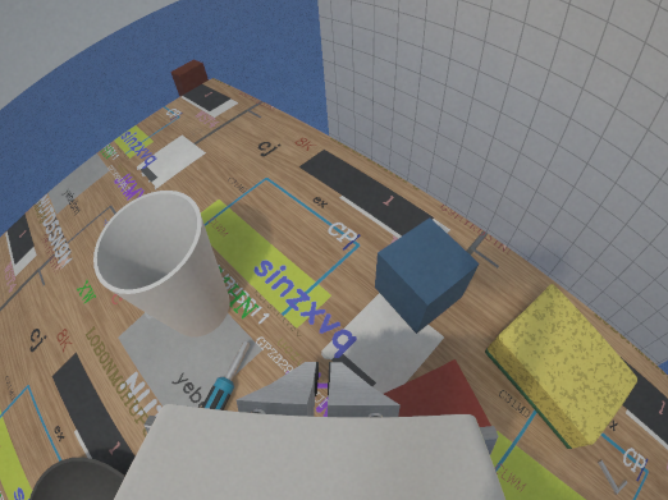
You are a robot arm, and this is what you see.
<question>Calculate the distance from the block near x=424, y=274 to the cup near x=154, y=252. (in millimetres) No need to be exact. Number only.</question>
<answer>215</answer>
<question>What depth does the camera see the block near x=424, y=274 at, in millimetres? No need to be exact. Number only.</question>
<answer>256</answer>
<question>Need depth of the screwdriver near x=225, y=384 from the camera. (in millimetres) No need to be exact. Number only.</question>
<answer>256</answer>
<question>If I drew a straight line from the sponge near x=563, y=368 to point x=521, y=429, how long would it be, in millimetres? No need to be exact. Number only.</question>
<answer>58</answer>
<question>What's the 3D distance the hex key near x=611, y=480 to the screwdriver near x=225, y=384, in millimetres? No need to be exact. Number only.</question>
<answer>322</answer>
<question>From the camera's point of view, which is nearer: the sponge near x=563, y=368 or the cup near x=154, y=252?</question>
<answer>sponge</answer>
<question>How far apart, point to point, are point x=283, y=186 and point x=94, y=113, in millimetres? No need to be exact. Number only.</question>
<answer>2490</answer>
